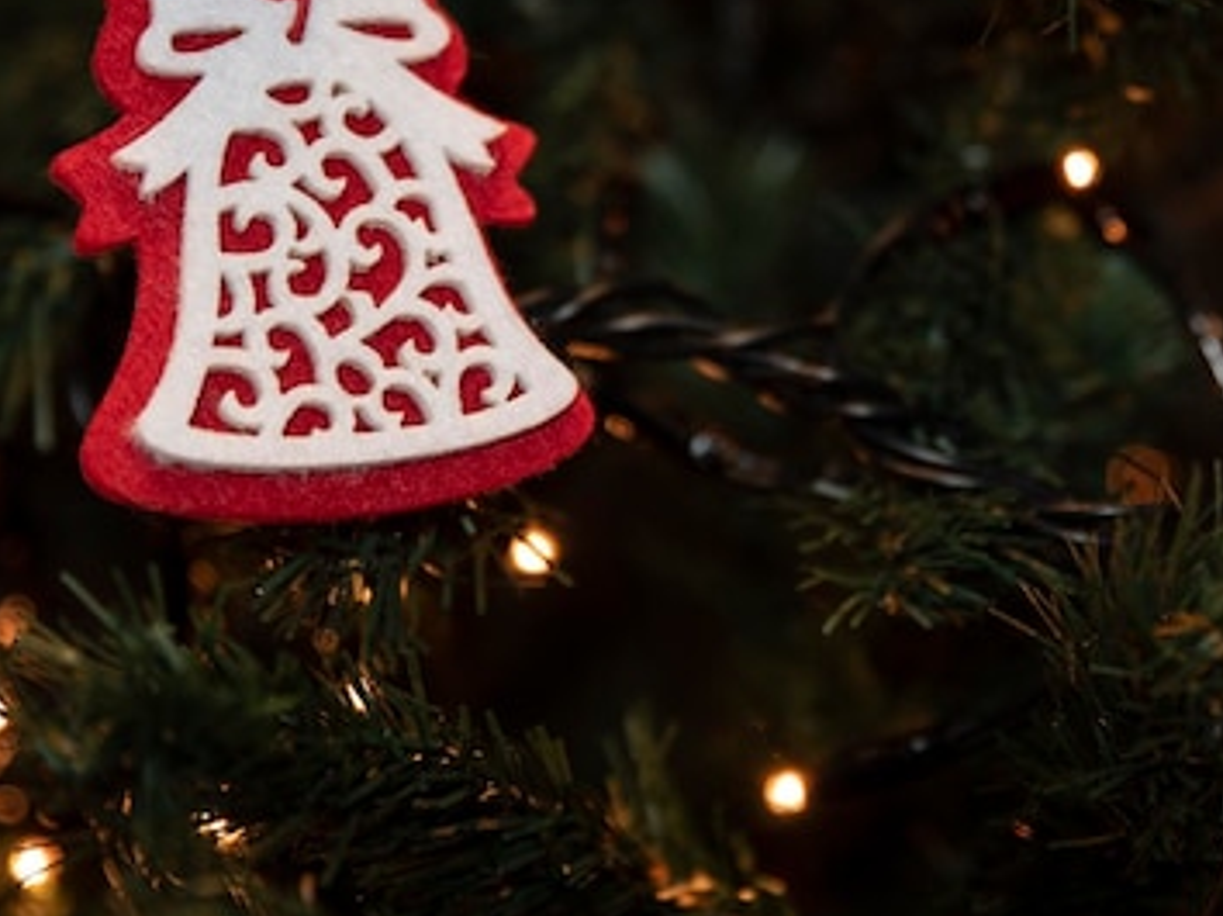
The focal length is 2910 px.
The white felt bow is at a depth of 37.0 cm.
